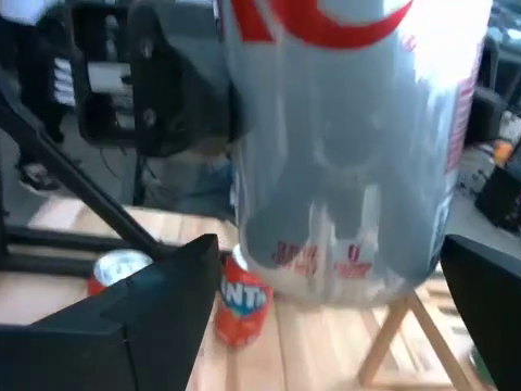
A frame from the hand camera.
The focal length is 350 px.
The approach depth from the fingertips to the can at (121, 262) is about 20 centimeters.
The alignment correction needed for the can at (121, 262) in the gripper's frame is 19 centimeters left and 13 centimeters down.
